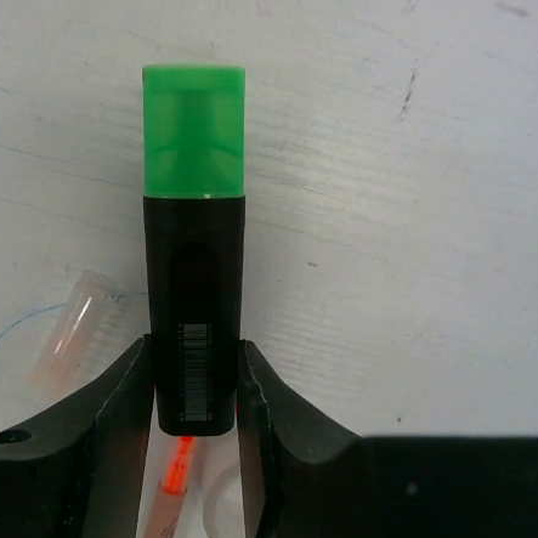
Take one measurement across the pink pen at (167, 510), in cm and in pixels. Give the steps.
Actual span ≈ 1.1 cm
Endpoints: (152, 506), (180, 514)
Span in the image = sqrt((180 - 152)^2 + (514 - 506)^2) = 29 px
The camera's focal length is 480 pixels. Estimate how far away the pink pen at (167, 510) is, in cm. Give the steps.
Depth = focal length * actual span / span in the image = 480 * 1.1 / 29 = 18.2 cm
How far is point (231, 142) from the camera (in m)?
0.113
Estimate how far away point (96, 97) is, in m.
0.145
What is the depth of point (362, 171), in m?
0.155
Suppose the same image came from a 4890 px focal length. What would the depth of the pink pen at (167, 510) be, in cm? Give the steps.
Depth = focal length * actual span / span in the image = 4890 * 1.1 / 29 = 185.5 cm
